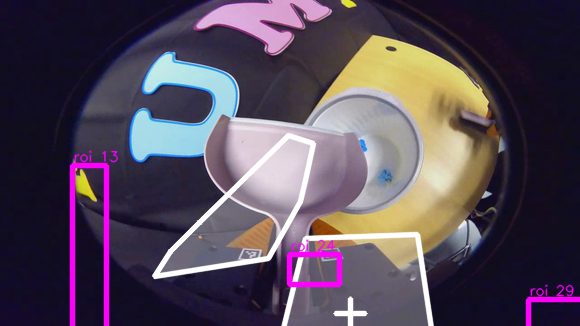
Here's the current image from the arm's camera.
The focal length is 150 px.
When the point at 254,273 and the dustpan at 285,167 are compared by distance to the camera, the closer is the point at 254,273.
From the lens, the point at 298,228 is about 10.0 cm away.
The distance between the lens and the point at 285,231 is 9.9 cm.
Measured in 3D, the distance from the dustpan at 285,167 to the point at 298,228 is 7.1 cm.
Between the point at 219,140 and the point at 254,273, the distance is 14.1 cm.
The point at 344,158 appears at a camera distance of 15.9 cm.
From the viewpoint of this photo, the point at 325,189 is 14.6 cm away.
